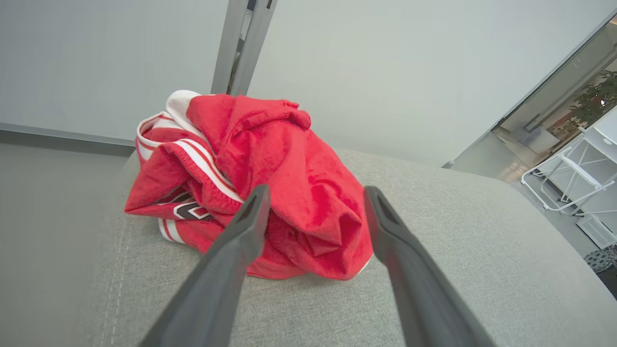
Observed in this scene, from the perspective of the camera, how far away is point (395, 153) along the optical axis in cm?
89.1

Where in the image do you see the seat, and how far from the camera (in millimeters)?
(489,257), 368 millimeters

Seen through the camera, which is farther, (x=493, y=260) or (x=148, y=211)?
(x=493, y=260)

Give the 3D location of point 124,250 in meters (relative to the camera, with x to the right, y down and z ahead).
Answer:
(-0.156, 0.067, 0.197)

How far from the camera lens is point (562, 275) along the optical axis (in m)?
0.45

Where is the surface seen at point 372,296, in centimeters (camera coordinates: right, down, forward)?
(6.3, 12.0, 22.9)

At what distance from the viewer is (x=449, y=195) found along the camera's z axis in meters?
0.47

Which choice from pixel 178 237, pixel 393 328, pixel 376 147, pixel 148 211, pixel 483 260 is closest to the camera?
pixel 148 211

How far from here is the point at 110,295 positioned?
0.18 metres

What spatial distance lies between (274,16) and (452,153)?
2.912 ft

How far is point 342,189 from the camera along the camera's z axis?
201mm

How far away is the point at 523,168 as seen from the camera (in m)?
2.82

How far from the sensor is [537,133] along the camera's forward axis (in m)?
3.38

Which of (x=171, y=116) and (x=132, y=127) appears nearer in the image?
(x=171, y=116)

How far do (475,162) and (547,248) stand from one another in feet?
6.66

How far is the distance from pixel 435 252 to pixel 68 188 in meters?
0.72

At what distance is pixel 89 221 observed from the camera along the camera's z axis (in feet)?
1.55

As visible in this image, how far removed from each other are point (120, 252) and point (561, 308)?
625 mm
